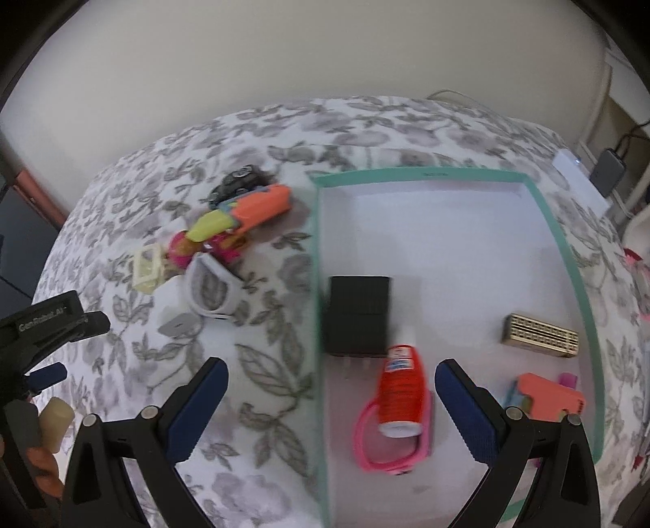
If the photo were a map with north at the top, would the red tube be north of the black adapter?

no

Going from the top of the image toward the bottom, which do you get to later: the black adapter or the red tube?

the red tube

